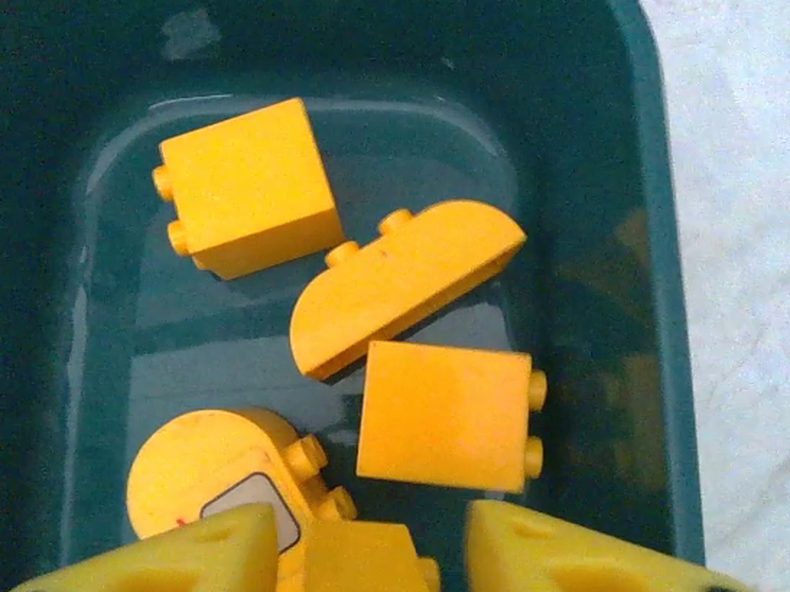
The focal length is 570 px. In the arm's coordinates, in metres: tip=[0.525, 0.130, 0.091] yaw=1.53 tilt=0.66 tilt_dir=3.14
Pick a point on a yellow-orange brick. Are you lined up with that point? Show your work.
Yellow-orange brick: pixel (364, 589)
Spot straight below the gripper: (373, 522)
Offset right in the picture ≈ -0.001 m
Offset up in the picture ≈ -0.008 m
Picture right, in the arm's axes = (cos(yaw), sin(yaw)) = (cos(1.53), sin(1.53)) = (0.041, 0.999)
Picture up, in the arm's axes = (-sin(yaw), cos(yaw)) = (-0.999, 0.041)
Move = offset right × picture right + offset up × picture up = -0.001 × (0.041, 0.999) + (-0.008) × (-0.999, 0.041) = (0.008, -0.001) m
Goal = tip + move = (0.525, 0.130) + (0.008, -0.001) = (0.533, 0.129) m
Distance to move = √(0.008² + (-0.001)²) = 0.008 m
Lined up (within 0.02 m)? 0.008 < 0.02, so yes
